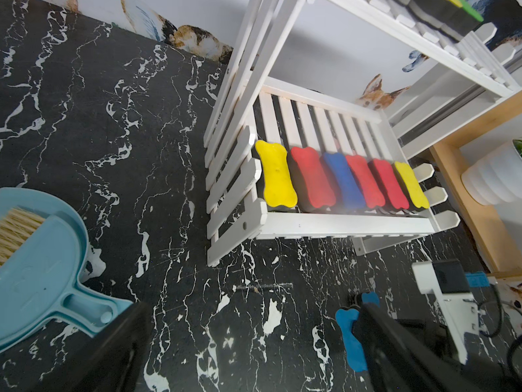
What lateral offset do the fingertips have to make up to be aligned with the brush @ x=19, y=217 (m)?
0.253 metres to the left
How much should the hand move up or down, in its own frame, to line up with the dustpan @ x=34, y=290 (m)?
0.088 metres down
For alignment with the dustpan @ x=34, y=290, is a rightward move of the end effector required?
No
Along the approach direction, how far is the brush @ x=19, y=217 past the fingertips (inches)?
5.4 inches
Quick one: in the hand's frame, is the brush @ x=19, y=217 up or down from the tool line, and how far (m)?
0.044 metres down
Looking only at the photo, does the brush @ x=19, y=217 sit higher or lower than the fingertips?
Higher
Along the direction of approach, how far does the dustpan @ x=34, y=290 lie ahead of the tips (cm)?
8.5 centimetres
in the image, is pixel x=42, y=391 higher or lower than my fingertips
Lower
